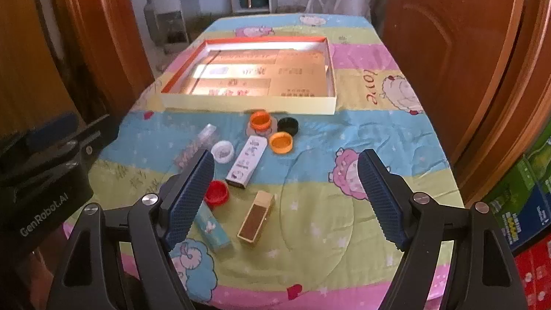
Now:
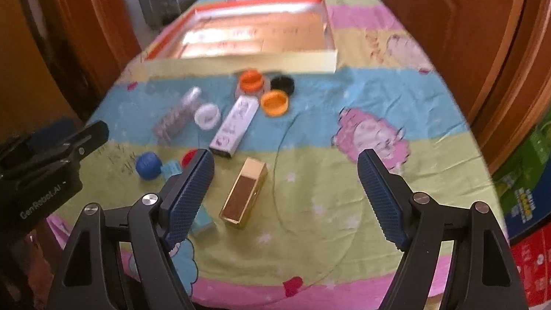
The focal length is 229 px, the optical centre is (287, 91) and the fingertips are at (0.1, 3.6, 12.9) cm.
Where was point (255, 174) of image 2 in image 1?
[265, 203]
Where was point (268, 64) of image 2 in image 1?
[275, 106]
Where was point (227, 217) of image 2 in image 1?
[243, 237]
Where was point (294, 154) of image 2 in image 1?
[297, 187]
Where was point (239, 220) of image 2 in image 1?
[253, 240]
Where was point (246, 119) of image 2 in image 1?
[257, 156]
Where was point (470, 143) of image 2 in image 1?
[449, 178]
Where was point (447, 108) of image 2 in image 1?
[431, 148]
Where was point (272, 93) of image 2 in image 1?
[279, 133]
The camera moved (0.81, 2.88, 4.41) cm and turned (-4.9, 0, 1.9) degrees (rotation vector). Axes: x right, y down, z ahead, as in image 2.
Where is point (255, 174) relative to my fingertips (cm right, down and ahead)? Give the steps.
Match in image 1: (265, 203)
Lens distortion: small
Corrected for the turn = (265, 203) rotated by (4.9, 0, -1.9) degrees = (269, 180)
Parallax in x = 269 - 255 = 14 px
Pixels from centre = 269 - 287 = -18 px
Depth = (focal length × move right - pixels from centre × move ahead) / parallax = (229 × 0.81 - (-18) × 4.41) / 14 = (185.49 - (-79.38)) / 14 = 264.87 / 14 = 18.9 cm
Right of the camera ≈ -2.8 cm
Down from the camera ≈ 7.3 cm
Offset = (right, down, depth) - fingertips = (-2.8, 7.3, 18.9) - (0.1, 3.6, 12.9) = (-2.9, 3.7, 6.0) cm
Would closing now pinch that exact spot? no
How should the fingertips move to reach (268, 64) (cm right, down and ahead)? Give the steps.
Match in image 1: (275, 106)
Lens distortion: small
Corrected for the turn = (275, 106) rotated by (4.9, 0, -1.9) degrees = (275, 87)
Parallax in y = 87 - 64 = 23 px
Pixels from centre = 87 - 91 = -4 px
Depth = (focal length × move down - pixels from centre × move ahead) / parallax = (229 × 2.88 - (-4) × 4.41) / 23 = (659.52 - (-17.64)) / 23 = 677.16 / 23 = 29.4 cm
Right of the camera ≈ -2.6 cm
Down from the camera ≈ -3.5 cm
Offset = (right, down, depth) - fingertips = (-2.6, -3.5, 29.4) - (0.1, 3.6, 12.9) = (-2.7, -7.1, 16.5) cm
Would closing now pinch that exact spot? no
